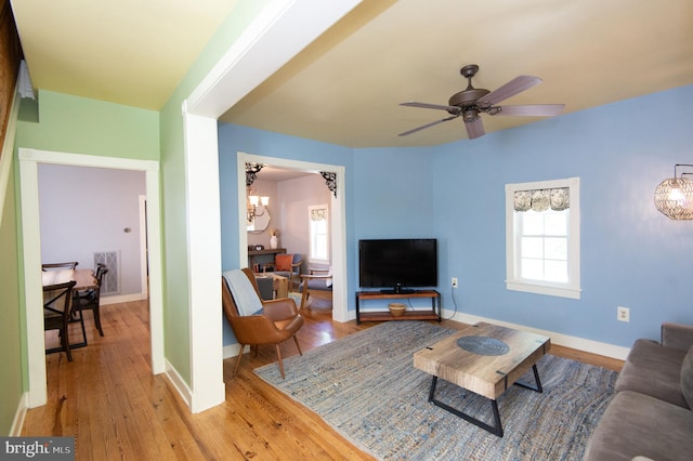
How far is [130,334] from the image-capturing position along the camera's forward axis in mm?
4004

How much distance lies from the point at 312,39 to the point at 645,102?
3416 mm

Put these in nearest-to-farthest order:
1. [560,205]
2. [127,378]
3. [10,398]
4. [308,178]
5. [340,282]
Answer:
1. [10,398]
2. [127,378]
3. [560,205]
4. [340,282]
5. [308,178]

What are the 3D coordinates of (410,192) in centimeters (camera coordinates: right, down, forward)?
(99, -59, 472)

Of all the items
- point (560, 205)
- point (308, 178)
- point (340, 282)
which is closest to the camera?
point (560, 205)

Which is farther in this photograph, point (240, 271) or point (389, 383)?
point (240, 271)

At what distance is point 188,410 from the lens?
232 cm

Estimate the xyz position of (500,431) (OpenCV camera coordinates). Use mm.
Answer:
(1008, 1312, 2008)

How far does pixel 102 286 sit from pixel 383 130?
558 cm

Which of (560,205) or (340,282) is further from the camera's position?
(340,282)

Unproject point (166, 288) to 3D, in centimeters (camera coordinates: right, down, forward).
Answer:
(-169, 54, 288)

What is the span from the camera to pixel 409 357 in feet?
10.5

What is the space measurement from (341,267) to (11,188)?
134 inches

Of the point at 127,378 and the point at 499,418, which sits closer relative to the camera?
the point at 499,418

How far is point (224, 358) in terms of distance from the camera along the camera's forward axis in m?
3.34

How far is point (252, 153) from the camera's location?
3.64 m

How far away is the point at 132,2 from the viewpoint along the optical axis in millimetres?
1572

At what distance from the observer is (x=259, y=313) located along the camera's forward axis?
3.14 m

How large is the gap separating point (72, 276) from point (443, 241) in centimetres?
510

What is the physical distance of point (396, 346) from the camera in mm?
3506

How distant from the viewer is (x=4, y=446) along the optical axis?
155 cm

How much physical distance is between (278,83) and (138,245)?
197 inches

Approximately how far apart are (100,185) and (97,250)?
116 cm
